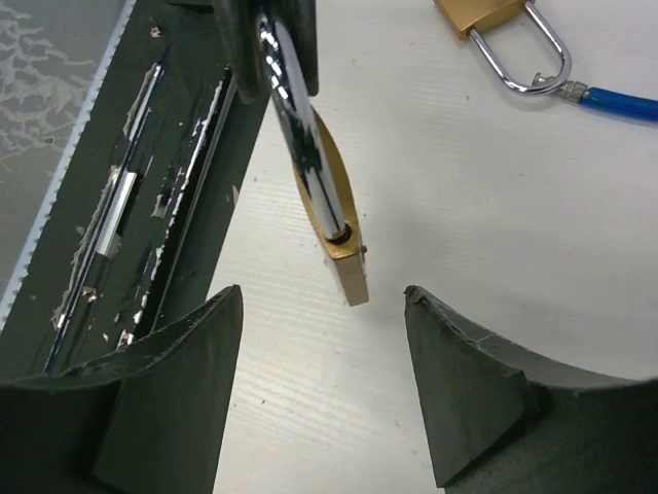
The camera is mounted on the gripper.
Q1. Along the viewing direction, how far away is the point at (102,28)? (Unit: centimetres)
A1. 36.8 centimetres from the camera.

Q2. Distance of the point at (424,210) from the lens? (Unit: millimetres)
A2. Its depth is about 269 millimetres.

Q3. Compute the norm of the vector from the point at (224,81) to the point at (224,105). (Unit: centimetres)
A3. roughly 2.0 centimetres

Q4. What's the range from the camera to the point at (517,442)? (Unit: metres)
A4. Approximately 0.064 metres.

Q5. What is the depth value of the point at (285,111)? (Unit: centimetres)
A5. Estimated at 8.7 centimetres.

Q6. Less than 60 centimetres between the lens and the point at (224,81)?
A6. yes

